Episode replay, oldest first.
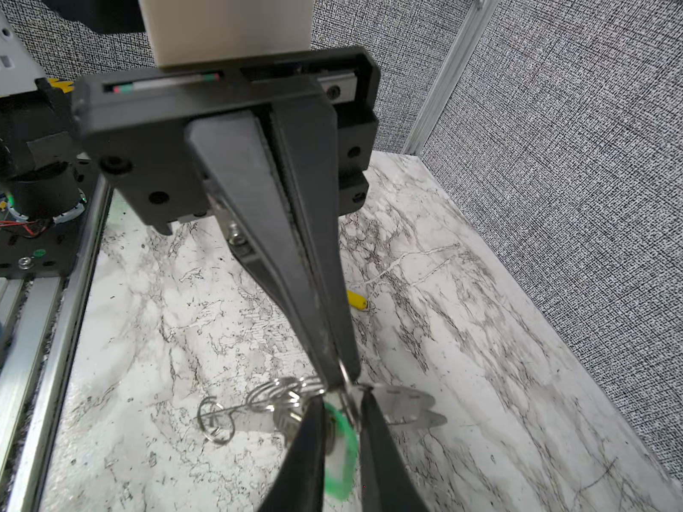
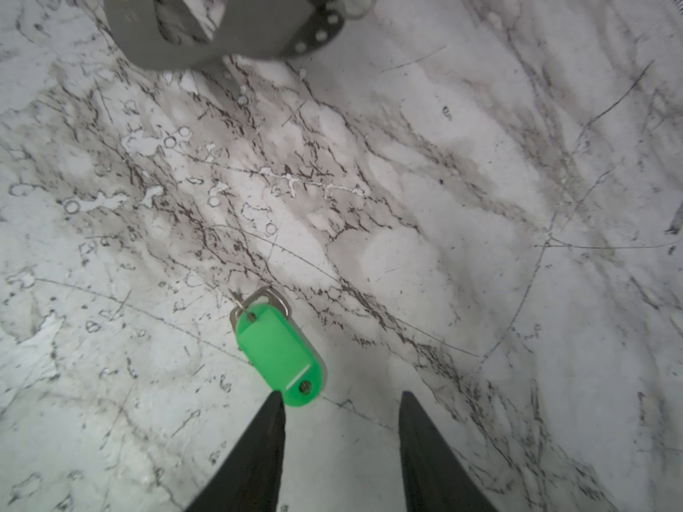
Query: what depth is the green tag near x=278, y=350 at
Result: Its depth is about 130 mm.
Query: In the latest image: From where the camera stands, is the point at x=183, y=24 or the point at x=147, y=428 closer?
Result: I'd say the point at x=147, y=428.
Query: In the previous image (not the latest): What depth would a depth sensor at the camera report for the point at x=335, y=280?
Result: It's roughly 84 mm from the lens.
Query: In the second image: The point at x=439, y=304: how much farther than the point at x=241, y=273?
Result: Close to 23 mm.
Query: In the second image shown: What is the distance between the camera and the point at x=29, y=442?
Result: It's roughly 111 mm from the lens.
